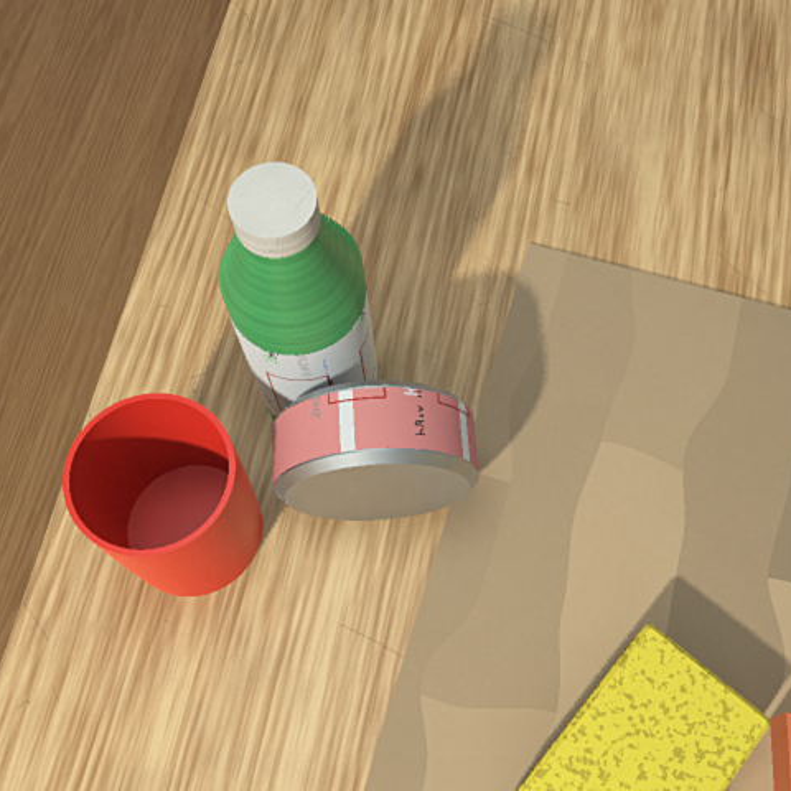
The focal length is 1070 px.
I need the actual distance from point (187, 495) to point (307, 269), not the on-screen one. 6.1 in
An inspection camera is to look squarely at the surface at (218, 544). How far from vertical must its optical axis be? 89 degrees
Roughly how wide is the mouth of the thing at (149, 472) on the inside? 2.4 in
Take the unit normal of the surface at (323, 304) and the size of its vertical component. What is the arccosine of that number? 66 degrees
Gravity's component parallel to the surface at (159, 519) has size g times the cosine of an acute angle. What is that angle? 90 degrees
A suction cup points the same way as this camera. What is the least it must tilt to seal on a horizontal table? 23 degrees
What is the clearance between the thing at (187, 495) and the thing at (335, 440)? 0.4 in
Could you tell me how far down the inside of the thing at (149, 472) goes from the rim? 3.0 in
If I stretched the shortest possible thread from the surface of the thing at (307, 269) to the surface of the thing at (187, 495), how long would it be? 1.1 in
